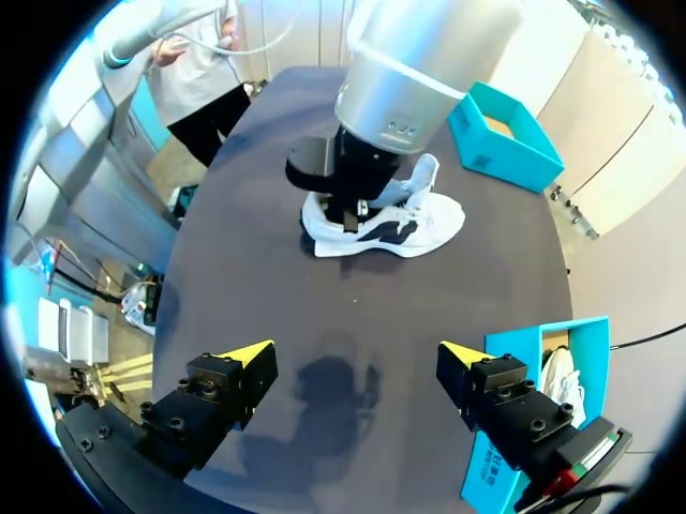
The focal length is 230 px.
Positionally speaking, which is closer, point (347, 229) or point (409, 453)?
point (347, 229)

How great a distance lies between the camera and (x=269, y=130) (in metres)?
0.499

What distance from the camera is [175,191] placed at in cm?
89.0

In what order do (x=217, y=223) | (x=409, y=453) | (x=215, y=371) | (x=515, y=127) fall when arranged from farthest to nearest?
1. (x=515, y=127)
2. (x=217, y=223)
3. (x=409, y=453)
4. (x=215, y=371)

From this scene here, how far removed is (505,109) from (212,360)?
100.5 cm

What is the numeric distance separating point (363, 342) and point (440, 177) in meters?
0.397

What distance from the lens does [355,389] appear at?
316 mm

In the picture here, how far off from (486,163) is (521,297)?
0.335 meters

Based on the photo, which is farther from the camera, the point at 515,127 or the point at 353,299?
the point at 515,127

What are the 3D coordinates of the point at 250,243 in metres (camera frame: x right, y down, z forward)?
(-0.199, -0.037, 0.385)

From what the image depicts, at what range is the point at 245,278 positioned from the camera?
1.188 feet

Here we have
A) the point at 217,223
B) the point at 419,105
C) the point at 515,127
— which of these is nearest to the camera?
the point at 419,105

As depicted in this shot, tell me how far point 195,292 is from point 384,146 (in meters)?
0.400

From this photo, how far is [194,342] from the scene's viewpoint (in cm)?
31.2

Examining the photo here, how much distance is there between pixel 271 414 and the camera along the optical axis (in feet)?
0.943

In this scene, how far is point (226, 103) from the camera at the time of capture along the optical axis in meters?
0.675

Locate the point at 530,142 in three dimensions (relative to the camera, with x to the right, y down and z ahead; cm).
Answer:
(57.9, -40.6, 51.2)

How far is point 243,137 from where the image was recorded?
1.595 ft

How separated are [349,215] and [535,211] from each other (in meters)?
0.562

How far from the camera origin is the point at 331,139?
0.790 ft

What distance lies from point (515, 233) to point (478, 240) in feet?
0.413

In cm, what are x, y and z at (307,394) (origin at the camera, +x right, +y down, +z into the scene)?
(-8.0, 20.6, 30.7)

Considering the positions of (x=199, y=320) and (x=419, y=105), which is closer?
(x=419, y=105)
